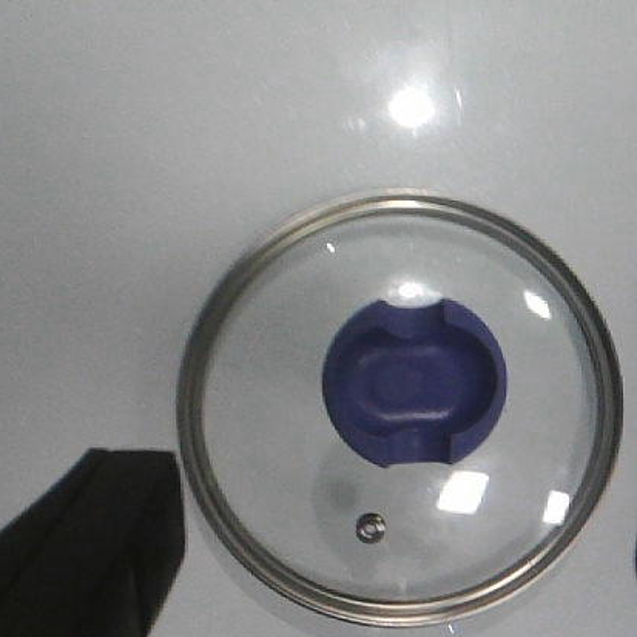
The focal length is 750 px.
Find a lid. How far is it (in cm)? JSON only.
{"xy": [400, 384], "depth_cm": 25.4}
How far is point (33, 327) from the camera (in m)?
0.30
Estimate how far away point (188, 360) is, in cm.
29.6
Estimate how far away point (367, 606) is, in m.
0.28
